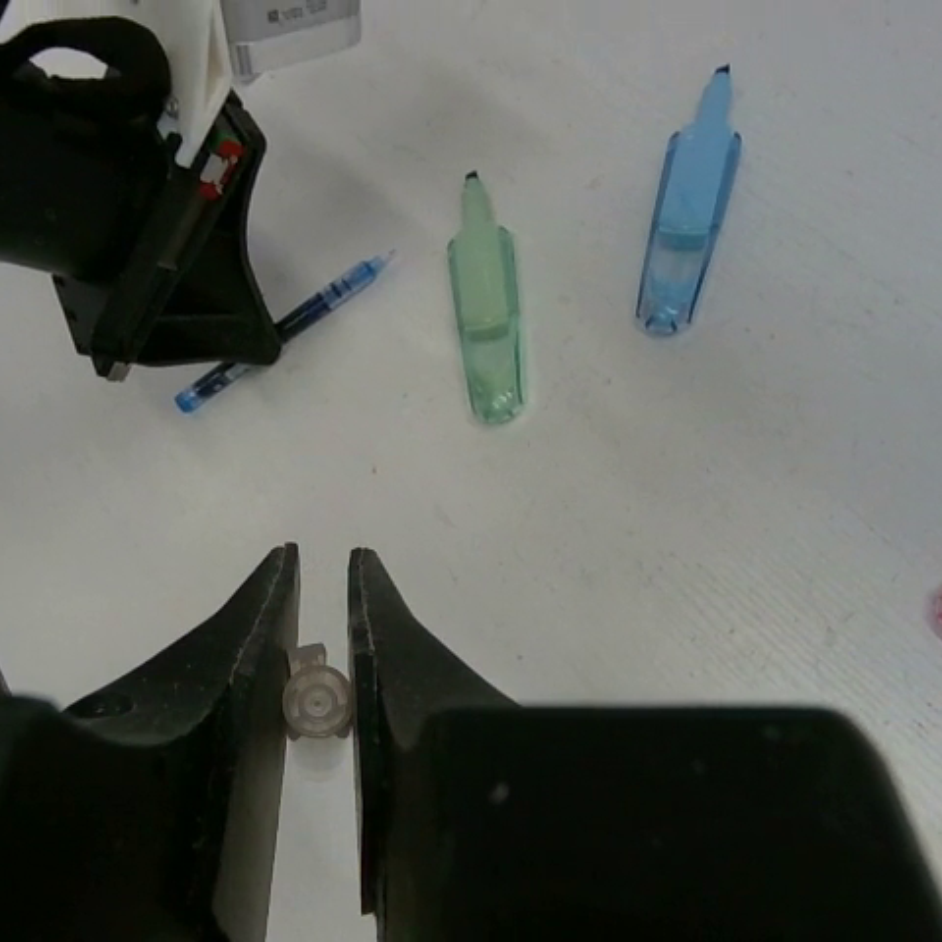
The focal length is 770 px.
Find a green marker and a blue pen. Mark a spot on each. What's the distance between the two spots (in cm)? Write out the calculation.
Green marker: at (481, 254), depth: about 32.3 cm
Blue pen: at (703, 156), depth: about 29.4 cm
Gap in the image plane: about 8.6 cm
Depth gap = 32.3 - 29.4 = 2.9 cm
Straight-line distance = sqrt(gap in the image plane^2 + depth gap^2) = sqrt(8.6^2 + 2.9^2) = 9.1 cm
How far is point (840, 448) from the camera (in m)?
0.260
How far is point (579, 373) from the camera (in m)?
0.302
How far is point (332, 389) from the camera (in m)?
0.342
